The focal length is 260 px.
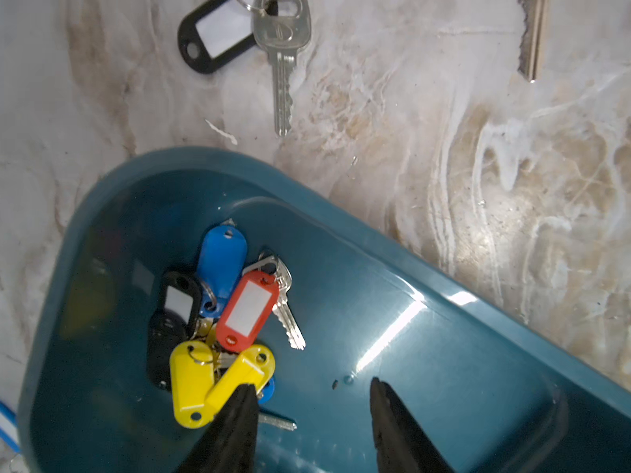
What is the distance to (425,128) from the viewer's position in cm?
12.4

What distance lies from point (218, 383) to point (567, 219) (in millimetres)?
194

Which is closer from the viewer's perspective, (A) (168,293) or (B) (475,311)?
(B) (475,311)

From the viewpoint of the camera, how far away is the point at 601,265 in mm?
128

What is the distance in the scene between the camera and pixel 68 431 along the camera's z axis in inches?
4.32

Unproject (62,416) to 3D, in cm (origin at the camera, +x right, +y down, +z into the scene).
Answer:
(-10.4, 6.9, 10.6)

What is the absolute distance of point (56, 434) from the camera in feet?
0.346

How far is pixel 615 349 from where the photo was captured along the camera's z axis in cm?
13.6

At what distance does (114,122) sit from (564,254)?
23.2cm

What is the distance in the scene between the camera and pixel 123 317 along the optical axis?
0.120 m

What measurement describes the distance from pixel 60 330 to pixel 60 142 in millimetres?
105

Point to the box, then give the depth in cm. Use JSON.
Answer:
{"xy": [454, 349], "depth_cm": 14.0}

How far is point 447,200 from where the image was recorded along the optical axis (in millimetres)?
129

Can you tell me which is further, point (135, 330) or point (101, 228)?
point (135, 330)

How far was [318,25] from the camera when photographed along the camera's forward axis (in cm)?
12.0

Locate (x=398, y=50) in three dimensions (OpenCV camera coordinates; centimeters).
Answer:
(3.6, -7.6, 11.9)

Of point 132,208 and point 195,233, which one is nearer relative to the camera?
point 132,208

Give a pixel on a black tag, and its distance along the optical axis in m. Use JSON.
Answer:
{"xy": [213, 37], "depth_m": 0.122}

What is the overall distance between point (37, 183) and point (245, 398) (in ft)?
0.547

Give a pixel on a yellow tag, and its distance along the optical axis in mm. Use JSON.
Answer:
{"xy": [243, 368], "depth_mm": 145}
